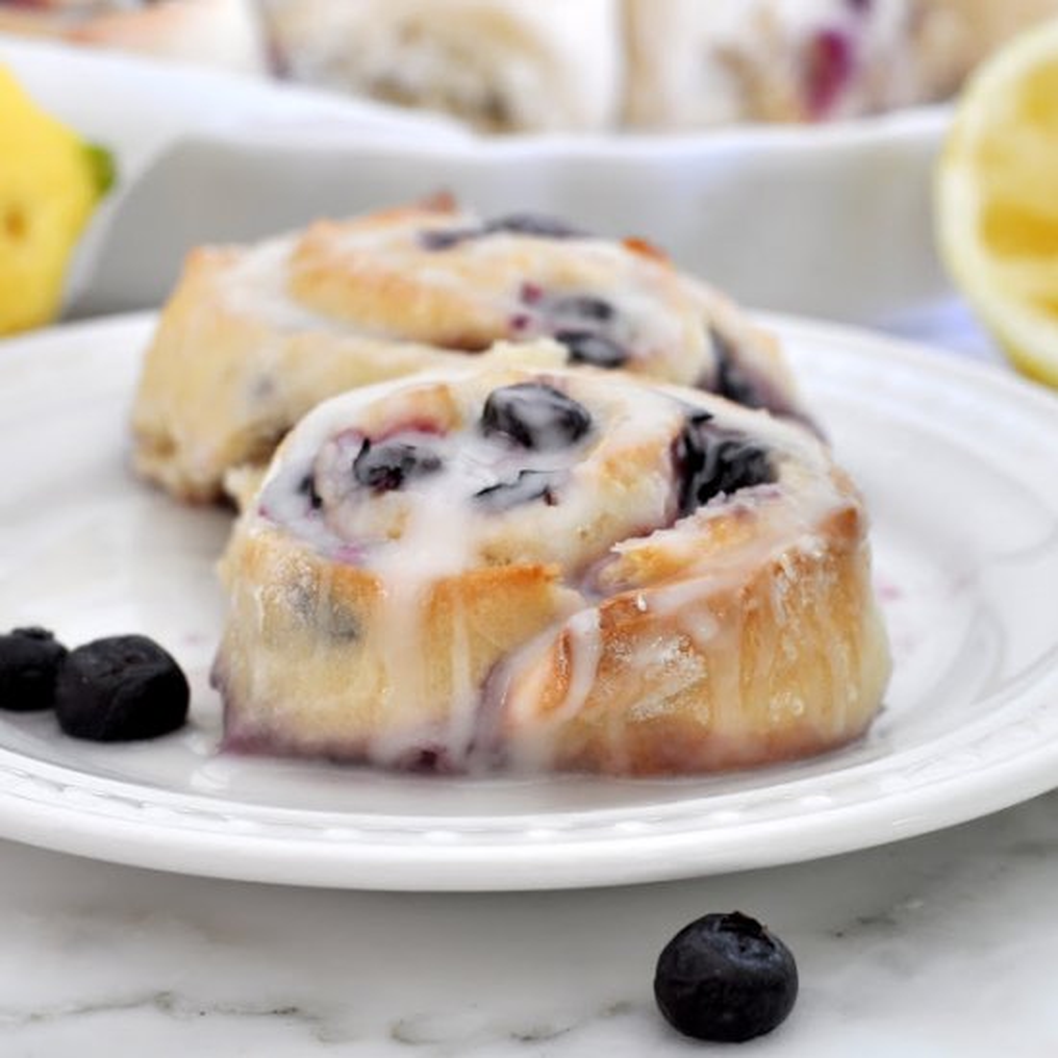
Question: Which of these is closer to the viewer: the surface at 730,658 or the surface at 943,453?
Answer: the surface at 730,658

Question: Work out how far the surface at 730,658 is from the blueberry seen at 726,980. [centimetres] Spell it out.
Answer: five centimetres

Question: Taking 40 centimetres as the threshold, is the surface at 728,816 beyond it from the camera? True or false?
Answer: false

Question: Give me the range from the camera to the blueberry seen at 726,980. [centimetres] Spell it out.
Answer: twenty-nine centimetres

